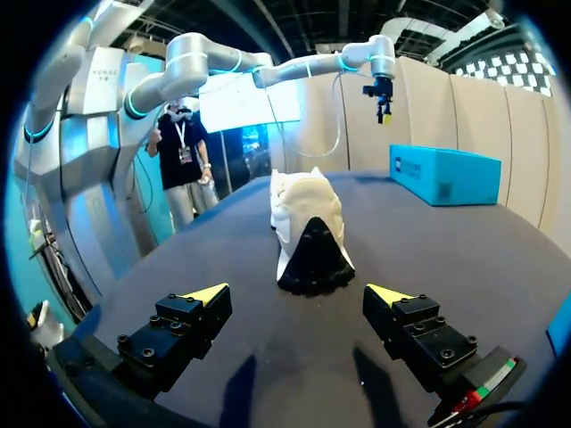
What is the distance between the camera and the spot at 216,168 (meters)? 1.98
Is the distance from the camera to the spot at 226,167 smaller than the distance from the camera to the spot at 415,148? No.
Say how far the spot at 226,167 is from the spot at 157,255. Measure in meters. 1.83
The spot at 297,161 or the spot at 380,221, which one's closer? spot at 380,221
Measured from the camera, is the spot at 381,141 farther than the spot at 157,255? Yes.
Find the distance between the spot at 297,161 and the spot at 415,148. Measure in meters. 1.77
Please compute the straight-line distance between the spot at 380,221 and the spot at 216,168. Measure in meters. 2.07
